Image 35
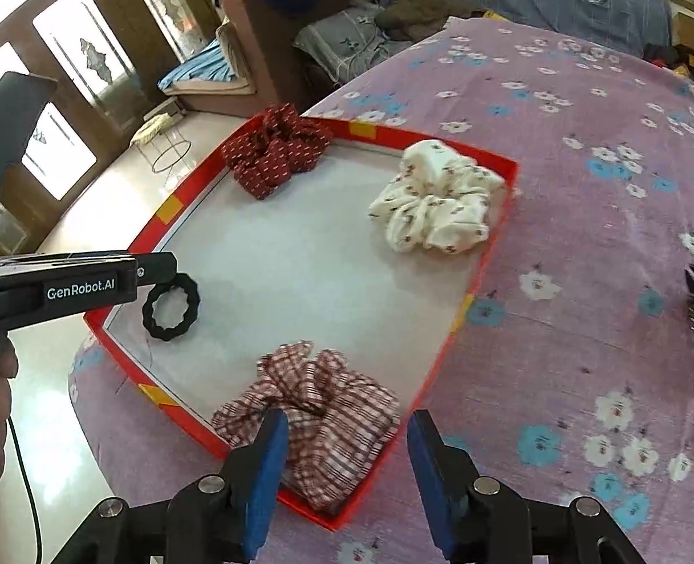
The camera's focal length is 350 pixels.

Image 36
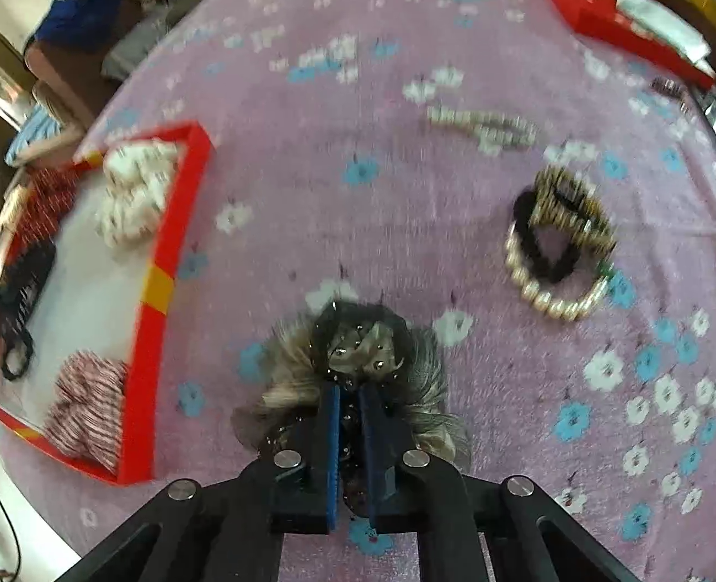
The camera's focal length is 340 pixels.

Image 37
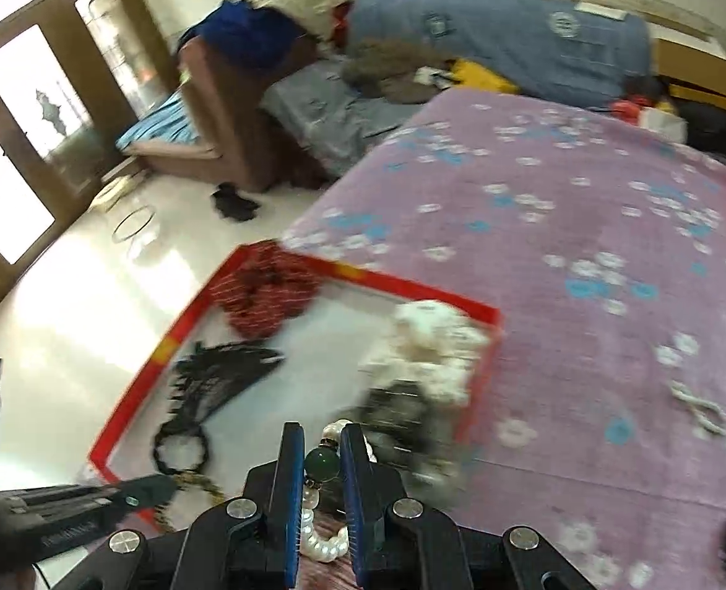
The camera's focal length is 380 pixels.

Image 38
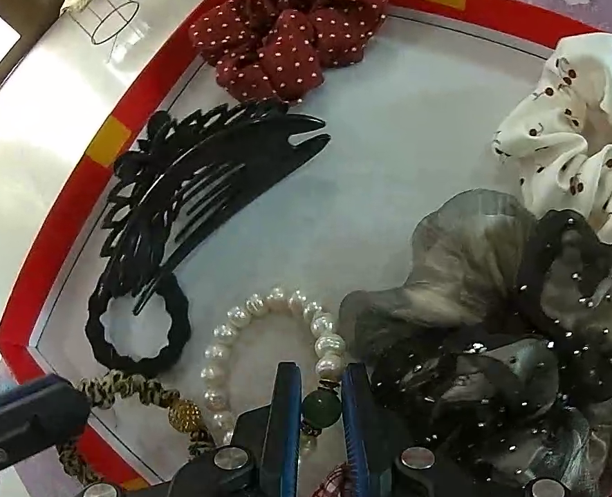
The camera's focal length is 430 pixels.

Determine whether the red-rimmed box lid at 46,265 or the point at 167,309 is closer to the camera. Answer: The point at 167,309
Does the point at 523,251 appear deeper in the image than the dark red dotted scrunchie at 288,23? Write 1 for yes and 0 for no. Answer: 0
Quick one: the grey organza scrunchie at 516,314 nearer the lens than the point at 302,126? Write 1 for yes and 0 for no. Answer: 1
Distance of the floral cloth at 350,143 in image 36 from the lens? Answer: Roughly 0.217 meters
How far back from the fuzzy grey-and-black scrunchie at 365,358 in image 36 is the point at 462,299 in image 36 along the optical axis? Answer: Roughly 0.045 meters
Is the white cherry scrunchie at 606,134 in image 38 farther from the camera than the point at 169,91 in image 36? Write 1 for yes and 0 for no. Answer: 0
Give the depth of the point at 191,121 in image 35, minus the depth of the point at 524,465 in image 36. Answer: 2.306 meters
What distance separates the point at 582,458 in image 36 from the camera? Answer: Roughly 0.132 meters
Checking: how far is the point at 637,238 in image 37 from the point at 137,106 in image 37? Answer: Roughly 3.721 meters
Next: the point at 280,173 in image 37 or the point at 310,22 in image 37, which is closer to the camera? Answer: The point at 310,22 in image 37
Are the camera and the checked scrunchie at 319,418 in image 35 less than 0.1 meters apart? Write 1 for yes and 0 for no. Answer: 0
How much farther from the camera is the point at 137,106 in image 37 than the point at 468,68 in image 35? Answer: 2.341 meters
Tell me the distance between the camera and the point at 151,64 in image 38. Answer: Roughly 0.207 meters
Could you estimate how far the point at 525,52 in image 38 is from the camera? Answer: Roughly 0.168 meters
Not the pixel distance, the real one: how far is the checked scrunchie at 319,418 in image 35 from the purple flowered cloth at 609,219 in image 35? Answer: Roughly 0.256 meters
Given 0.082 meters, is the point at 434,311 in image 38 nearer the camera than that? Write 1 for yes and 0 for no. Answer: 0
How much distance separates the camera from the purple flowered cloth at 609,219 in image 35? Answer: Roughly 0.216 meters
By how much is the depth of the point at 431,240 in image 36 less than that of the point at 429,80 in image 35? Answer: 0.191 meters
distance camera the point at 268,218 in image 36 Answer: Roughly 0.206 meters
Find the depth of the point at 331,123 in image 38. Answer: Roughly 0.186 meters
